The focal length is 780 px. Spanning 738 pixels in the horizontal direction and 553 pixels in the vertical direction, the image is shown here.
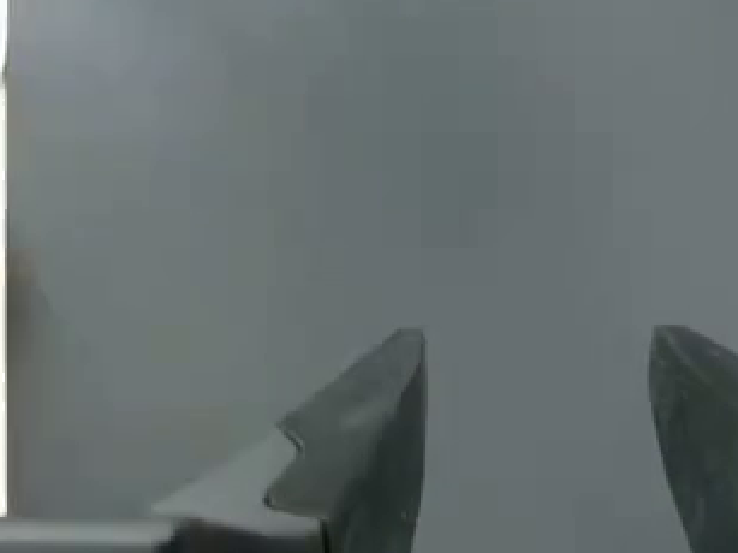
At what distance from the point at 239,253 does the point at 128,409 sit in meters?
0.09

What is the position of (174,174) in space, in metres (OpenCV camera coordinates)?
(-0.104, -0.056, 0.436)

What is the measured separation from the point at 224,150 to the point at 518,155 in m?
0.17

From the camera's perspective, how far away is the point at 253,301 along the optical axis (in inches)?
15.06

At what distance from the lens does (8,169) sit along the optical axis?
0.52 m

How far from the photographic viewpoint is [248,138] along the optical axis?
415mm

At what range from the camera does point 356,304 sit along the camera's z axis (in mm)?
351

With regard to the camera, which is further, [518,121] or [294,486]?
[518,121]

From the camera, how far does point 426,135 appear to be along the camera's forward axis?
1.166 feet

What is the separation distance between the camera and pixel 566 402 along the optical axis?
289mm

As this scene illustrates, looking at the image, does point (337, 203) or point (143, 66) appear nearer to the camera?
point (337, 203)

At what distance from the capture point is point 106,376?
1.376ft

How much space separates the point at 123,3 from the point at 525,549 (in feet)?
1.35

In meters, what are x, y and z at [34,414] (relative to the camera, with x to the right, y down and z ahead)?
(-0.174, 0.072, 0.440)

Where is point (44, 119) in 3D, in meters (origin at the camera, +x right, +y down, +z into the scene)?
(-0.203, -0.101, 0.513)

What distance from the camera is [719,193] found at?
0.28 meters

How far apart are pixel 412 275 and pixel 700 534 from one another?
0.26 metres

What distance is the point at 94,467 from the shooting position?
40.6 centimetres

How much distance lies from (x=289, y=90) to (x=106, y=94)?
5.57 inches

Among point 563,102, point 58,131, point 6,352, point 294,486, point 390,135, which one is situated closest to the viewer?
point 294,486

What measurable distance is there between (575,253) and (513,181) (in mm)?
44

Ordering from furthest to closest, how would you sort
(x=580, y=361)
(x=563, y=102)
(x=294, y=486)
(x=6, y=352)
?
(x=6, y=352), (x=563, y=102), (x=580, y=361), (x=294, y=486)
